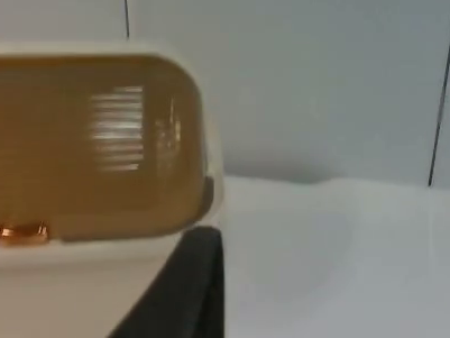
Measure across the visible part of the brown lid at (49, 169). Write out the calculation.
Real size ~ 15.7 cm
Edge pixels: (43, 55), (53, 237)
Size in pixels = sqrt((53 - 43)**2 + (237 - 55)**2) = 182 px
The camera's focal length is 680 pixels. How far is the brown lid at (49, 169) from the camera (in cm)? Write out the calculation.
Distance = focal length * real size / size in pixels = 680 * 15.7 / 182 = 58.7 cm
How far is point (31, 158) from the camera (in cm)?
58.2
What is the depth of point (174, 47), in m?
0.87
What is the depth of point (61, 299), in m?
0.60
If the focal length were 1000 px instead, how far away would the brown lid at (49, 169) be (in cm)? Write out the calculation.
Distance = focal length * real size / size in pixels = 1000 * 15.7 / 182 = 86.3 cm
